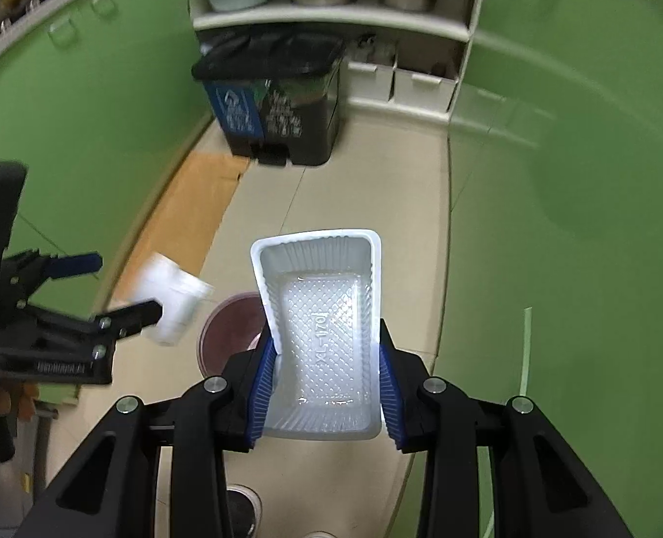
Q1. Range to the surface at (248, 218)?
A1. 846 millimeters

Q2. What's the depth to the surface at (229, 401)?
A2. 75 millimeters

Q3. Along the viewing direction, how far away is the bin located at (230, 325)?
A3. 565 millimeters

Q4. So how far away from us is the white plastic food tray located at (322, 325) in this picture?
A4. 127 millimeters

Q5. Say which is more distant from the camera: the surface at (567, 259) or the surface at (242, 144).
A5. The surface at (242, 144)

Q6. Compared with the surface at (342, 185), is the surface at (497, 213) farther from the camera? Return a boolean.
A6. False

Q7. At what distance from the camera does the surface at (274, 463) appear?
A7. 565 millimeters

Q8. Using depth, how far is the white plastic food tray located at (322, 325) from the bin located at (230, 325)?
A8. 488 millimeters

